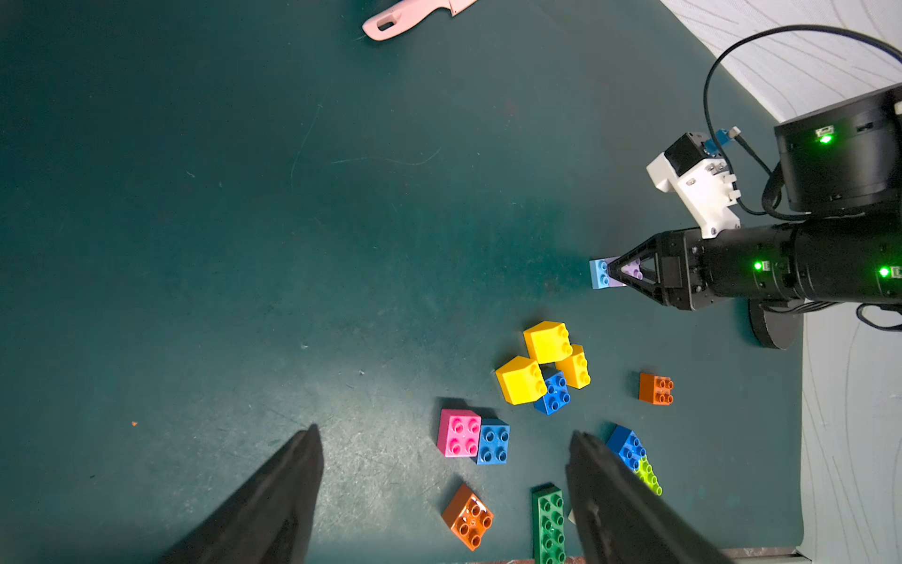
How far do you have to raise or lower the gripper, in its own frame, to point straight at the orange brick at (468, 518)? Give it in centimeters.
Down: 20.6 cm
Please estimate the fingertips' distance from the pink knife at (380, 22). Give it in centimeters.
32.1 cm
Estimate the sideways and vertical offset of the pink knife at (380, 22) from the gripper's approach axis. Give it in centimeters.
Left: 5.7 cm / up: 14.9 cm
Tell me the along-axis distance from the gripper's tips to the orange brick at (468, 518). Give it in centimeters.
9.0 cm
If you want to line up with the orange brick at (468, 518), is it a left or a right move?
Right
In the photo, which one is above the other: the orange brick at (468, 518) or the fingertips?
The fingertips
